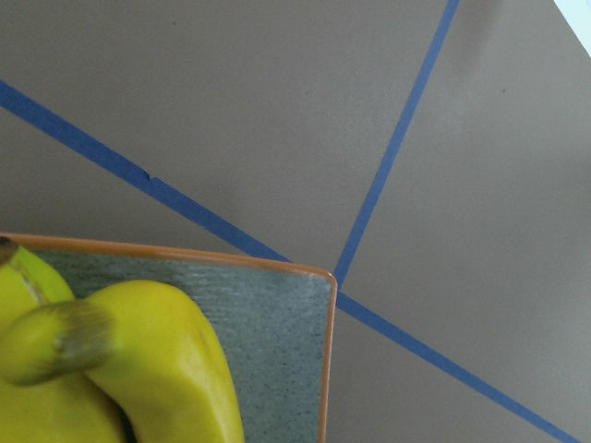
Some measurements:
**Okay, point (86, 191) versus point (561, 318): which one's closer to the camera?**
The nearer one is point (86, 191).

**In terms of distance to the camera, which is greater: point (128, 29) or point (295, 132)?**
Point (295, 132), I'd say.

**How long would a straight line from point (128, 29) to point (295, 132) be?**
Roughly 0.108 meters in a straight line.

